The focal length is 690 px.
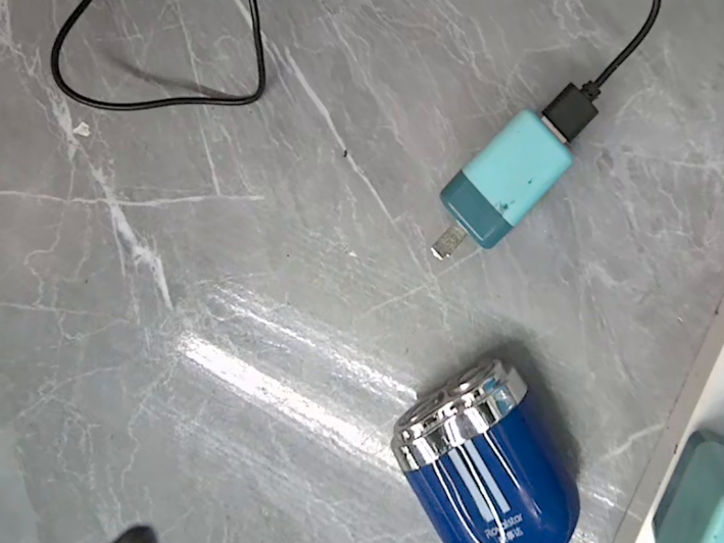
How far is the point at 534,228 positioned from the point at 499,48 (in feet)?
0.23

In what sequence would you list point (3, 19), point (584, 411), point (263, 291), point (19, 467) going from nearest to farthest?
1. point (584, 411)
2. point (263, 291)
3. point (3, 19)
4. point (19, 467)

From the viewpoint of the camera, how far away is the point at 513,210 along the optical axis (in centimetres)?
23.4

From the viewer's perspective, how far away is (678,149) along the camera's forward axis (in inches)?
9.88

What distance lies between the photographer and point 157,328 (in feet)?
1.08

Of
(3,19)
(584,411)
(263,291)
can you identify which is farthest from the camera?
(3,19)

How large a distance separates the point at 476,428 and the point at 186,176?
6.39 inches

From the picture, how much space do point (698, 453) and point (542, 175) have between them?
0.331 ft

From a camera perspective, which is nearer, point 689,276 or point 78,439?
point 689,276

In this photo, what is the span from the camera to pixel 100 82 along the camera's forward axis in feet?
1.06

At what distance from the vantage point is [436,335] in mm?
292

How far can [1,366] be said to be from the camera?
358 millimetres

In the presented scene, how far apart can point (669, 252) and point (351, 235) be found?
13.1cm

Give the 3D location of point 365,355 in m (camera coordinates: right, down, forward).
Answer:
(0.004, 0.032, 0.302)

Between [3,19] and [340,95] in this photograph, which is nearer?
[340,95]

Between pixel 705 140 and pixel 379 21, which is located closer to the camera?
pixel 705 140

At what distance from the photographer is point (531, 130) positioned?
0.23 m

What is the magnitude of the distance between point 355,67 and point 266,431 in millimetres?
152

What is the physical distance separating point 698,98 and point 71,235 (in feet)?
0.92

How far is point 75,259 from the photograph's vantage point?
13.35 inches

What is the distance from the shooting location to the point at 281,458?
32.0cm

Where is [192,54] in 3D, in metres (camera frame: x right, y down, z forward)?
(-0.072, -0.090, 0.309)

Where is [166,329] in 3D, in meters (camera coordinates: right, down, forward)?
(-0.083, 0.021, 0.329)
